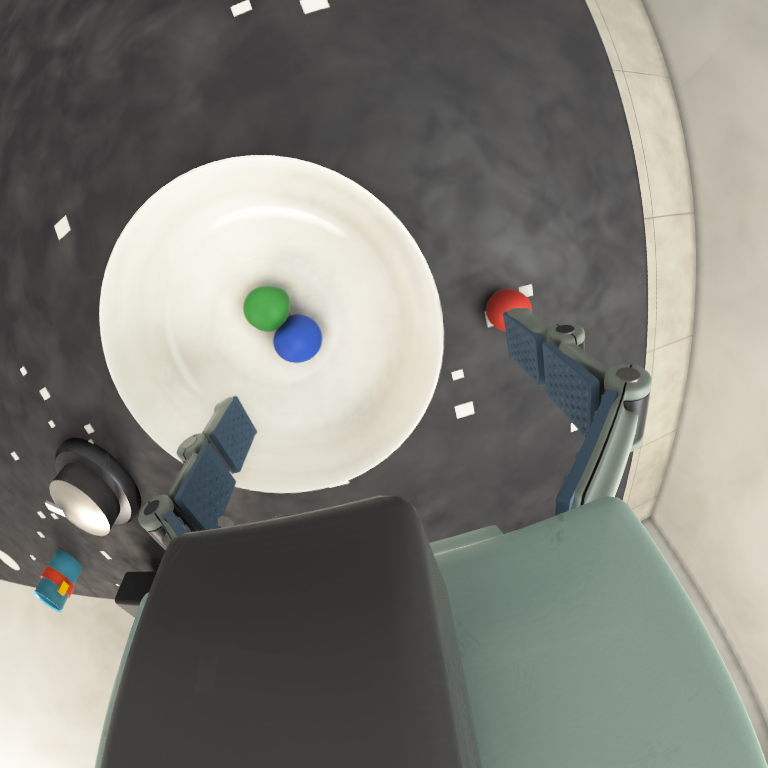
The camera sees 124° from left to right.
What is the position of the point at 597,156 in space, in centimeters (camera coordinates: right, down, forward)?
(14.2, -15.1, 17.1)

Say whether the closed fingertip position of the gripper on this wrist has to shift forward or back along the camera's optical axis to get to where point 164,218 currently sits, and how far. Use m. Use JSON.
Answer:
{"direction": "back", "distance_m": 0.029}

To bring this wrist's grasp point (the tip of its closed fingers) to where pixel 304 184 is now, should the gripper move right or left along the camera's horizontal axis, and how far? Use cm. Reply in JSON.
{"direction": "left", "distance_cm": 3.1}

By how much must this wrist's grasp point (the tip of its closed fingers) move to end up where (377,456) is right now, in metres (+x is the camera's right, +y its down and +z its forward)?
(0.002, 0.047, 0.031)

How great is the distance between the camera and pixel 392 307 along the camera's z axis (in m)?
0.196

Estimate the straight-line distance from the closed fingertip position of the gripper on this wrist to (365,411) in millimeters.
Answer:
56

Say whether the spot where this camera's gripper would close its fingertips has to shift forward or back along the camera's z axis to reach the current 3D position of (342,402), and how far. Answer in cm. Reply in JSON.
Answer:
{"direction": "forward", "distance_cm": 5.6}

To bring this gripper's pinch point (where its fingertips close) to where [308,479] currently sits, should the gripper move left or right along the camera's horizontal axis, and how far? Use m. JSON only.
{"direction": "left", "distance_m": 0.041}

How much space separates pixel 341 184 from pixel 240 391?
15.0 cm

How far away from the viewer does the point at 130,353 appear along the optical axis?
17.5 centimetres

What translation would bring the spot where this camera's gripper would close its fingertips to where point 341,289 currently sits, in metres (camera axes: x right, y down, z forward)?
(-0.018, -0.050, 0.027)

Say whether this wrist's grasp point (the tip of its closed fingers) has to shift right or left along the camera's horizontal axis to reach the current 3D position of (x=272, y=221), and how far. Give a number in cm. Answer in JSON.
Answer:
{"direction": "left", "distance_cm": 5.5}

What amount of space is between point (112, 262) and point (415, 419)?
0.602ft

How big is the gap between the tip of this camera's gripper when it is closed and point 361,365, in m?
0.048

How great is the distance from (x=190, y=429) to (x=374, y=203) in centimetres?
17.8

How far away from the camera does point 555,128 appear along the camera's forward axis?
163 mm

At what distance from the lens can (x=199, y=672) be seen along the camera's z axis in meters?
0.019

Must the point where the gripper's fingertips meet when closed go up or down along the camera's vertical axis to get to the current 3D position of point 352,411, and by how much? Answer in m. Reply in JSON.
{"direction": "down", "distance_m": 0.022}

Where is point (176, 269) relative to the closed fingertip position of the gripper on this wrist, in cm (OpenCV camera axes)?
(-11.6, -6.3, 0.5)

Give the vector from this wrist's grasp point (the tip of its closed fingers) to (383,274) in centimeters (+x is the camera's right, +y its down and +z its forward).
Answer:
(0.6, -5.5, 1.5)
